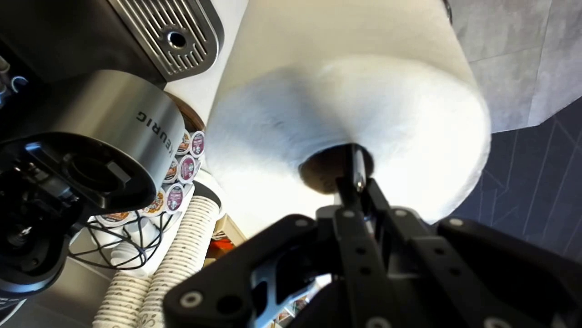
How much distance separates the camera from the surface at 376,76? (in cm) 12.9
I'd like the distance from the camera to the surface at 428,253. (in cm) 9.6
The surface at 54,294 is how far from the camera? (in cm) 72.6
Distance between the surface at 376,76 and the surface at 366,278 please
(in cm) 7.7
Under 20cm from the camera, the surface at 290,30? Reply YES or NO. YES.
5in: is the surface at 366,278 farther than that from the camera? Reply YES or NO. NO.
